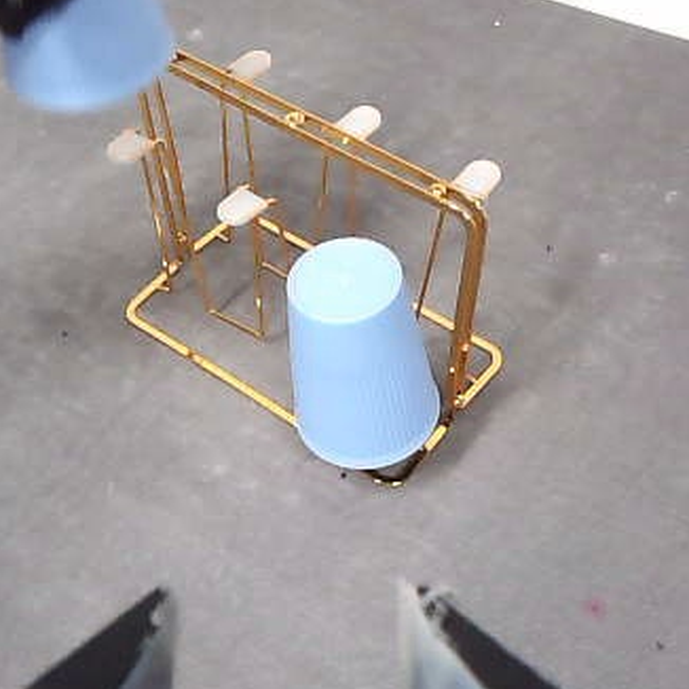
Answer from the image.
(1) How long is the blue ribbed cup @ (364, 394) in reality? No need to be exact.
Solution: 5 inches
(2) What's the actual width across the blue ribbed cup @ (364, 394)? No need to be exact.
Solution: 3 inches
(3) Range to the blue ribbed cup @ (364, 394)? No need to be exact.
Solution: 18 inches
